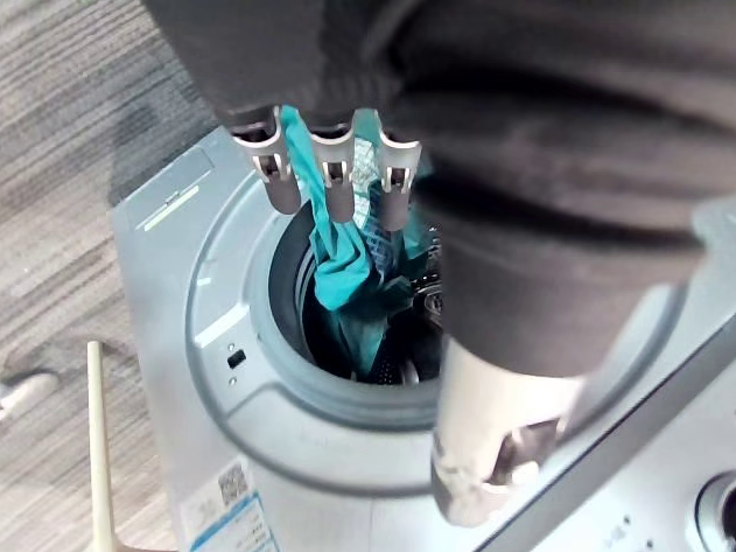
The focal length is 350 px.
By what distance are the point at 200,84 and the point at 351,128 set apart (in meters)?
0.065

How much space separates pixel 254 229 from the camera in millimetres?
395

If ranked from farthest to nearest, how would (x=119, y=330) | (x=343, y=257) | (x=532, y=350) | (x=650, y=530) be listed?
(x=119, y=330)
(x=343, y=257)
(x=650, y=530)
(x=532, y=350)

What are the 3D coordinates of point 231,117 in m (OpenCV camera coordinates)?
(-0.038, -0.044, 0.101)

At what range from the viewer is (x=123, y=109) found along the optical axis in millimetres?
502

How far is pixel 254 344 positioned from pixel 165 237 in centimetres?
22.0

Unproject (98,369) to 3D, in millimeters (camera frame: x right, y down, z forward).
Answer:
(-493, 171, 653)

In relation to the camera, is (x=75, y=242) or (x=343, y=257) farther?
(x=75, y=242)

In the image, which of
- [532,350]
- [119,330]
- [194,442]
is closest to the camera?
[532,350]

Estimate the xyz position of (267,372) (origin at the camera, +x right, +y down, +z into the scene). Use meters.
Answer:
(-0.084, 0.081, 0.294)

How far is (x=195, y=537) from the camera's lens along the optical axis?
0.237 meters

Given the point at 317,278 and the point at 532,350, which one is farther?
the point at 317,278

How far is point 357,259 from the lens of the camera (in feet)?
1.267

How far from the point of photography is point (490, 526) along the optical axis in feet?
0.611

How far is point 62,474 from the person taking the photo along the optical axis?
0.770 m

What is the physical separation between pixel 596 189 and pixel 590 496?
0.666 ft

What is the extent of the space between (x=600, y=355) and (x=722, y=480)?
18.5 centimetres

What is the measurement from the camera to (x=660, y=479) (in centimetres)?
16.9

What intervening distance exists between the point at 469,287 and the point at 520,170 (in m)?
0.021

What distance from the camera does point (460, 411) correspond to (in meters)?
0.076

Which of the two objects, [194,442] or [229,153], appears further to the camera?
[229,153]

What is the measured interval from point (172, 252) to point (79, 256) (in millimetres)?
271

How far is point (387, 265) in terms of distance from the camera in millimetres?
389
